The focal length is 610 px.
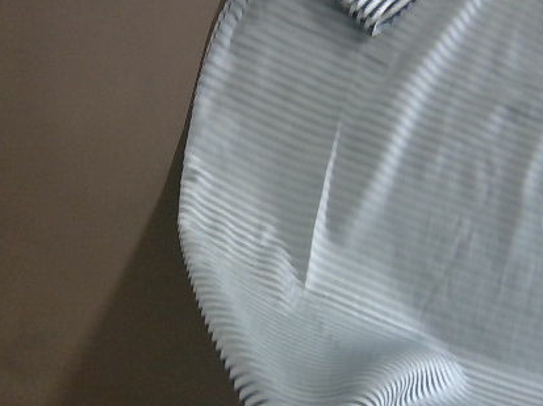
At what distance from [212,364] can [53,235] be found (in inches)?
4.50

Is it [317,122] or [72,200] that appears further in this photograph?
[317,122]

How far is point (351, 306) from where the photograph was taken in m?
0.356

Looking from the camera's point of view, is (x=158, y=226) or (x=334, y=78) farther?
(x=334, y=78)

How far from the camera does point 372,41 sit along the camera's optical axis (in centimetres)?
37.2

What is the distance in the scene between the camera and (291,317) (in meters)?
0.327

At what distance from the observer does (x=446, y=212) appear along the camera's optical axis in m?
0.376

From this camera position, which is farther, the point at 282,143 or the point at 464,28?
the point at 464,28

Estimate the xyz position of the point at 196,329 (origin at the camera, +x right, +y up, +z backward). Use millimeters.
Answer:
(-43, -72, -346)

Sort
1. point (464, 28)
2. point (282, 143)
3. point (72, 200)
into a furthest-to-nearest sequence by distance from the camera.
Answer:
point (464, 28)
point (282, 143)
point (72, 200)

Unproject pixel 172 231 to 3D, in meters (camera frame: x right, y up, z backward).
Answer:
(-0.056, -0.016, -0.344)

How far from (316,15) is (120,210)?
16.3 cm

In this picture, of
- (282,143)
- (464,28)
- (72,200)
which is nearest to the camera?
(72,200)

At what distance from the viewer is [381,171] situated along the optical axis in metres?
0.366

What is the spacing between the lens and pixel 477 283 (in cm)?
37.8

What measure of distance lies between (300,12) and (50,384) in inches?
10.02

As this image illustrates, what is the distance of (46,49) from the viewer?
0.334 meters

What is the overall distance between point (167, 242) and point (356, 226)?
111 mm

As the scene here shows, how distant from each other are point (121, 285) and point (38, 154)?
8.5cm

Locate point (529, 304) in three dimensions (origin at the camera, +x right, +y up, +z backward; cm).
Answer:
(16.1, -6.3, -38.4)

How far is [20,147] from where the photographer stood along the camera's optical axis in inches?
12.96

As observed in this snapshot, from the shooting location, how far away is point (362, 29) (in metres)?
0.371

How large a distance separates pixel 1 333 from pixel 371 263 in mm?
211
